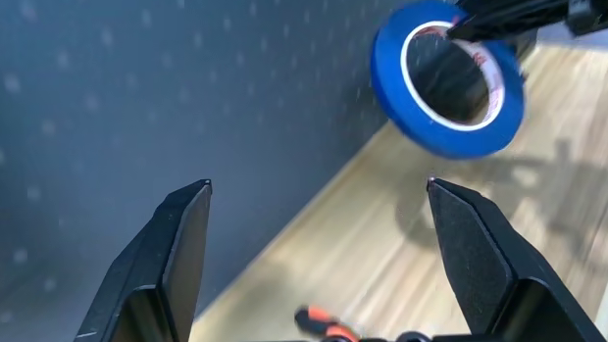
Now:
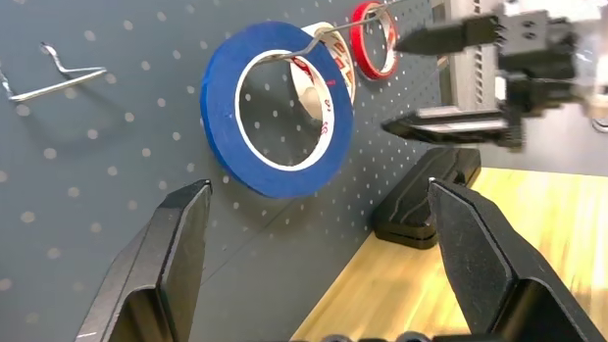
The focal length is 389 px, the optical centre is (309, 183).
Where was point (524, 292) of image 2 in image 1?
on the gripper
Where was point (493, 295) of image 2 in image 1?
on the gripper
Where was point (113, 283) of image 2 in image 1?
on the gripper
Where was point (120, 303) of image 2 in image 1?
on the gripper
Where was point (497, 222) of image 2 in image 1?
on the gripper
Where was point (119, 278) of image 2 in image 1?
on the gripper
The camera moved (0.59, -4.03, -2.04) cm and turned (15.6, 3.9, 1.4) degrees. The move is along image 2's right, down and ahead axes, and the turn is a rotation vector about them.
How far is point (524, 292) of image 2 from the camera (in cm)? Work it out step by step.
In image 1: it moves with the camera, so can't triangulate
Estimated depth: about 8.2 cm
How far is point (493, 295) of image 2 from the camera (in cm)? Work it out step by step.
In image 1: it moves with the camera, so can't triangulate
Estimated depth: about 8.9 cm
